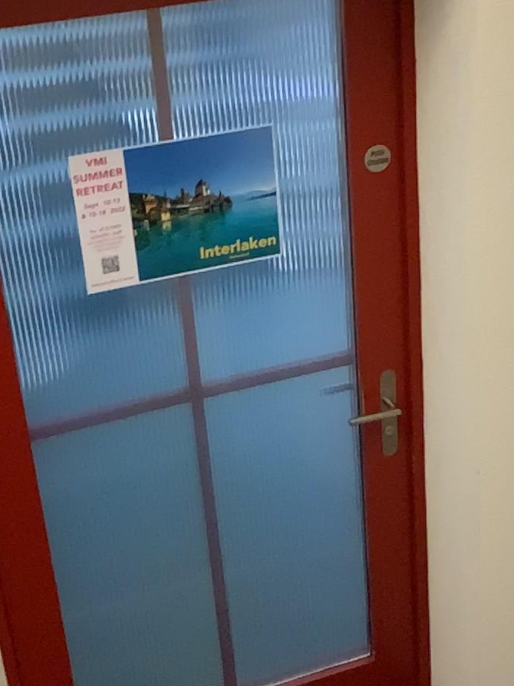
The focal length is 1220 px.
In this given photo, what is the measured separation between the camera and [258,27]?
239cm

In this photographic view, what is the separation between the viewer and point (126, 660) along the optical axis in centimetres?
328

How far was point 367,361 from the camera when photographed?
2.80 metres

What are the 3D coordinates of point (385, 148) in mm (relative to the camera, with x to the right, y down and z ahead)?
(268, -407, 2534)

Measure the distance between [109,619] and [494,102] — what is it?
1553mm

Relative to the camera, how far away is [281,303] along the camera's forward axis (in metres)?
2.68

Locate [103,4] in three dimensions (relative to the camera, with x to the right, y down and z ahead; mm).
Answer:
(-284, -624, 2236)

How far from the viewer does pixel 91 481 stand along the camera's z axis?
8.96ft

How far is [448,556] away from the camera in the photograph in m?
2.74

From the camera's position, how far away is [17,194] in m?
2.37

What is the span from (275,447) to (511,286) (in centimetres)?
73

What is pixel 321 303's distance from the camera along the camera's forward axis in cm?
272

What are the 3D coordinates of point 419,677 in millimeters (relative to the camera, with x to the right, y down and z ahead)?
(425, 868, 3236)

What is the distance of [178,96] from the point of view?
2.40 metres
